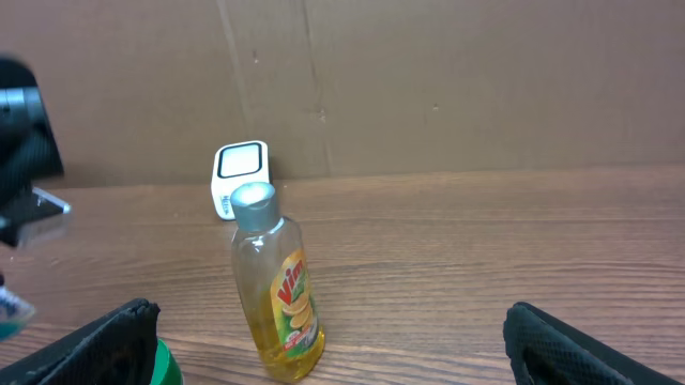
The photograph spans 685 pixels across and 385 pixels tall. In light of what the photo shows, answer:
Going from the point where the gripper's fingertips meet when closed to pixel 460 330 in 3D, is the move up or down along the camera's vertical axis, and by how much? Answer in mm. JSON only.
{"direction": "down", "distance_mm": 89}

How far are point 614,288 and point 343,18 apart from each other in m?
0.487

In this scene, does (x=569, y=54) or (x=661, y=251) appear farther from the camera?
(x=569, y=54)

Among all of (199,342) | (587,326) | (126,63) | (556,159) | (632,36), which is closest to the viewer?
(587,326)

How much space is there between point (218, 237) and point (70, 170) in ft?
1.830

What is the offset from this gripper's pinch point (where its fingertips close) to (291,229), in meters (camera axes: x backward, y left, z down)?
(-0.159, 0.035, -0.007)

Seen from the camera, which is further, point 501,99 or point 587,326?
point 501,99

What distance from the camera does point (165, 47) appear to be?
61.6 centimetres

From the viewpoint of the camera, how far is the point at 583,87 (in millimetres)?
507

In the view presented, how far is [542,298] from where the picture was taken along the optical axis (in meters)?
0.326

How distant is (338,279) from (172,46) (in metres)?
0.514

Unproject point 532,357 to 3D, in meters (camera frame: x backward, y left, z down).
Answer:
(-0.082, -0.046, 0.040)

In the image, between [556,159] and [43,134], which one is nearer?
[43,134]

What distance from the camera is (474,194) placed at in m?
0.525

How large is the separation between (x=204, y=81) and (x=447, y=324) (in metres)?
0.566

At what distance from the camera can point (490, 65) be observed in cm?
52.0

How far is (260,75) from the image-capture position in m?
0.602

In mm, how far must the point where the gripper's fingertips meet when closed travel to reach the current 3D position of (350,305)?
269

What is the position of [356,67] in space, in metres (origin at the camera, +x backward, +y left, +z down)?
(-0.562, -0.028, -0.200)

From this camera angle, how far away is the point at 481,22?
498 millimetres

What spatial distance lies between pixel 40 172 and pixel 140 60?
0.550 m

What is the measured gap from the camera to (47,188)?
83.8 cm

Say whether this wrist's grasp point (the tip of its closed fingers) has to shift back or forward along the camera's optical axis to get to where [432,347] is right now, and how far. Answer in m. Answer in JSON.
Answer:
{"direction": "forward", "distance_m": 0.200}

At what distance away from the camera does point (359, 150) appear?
62.7 cm

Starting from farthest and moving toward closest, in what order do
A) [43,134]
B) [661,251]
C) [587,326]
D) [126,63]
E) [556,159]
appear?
[126,63], [556,159], [661,251], [587,326], [43,134]

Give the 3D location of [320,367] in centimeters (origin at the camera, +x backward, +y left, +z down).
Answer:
(-29.2, 1.6, 14.9)

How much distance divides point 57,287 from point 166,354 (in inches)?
13.54
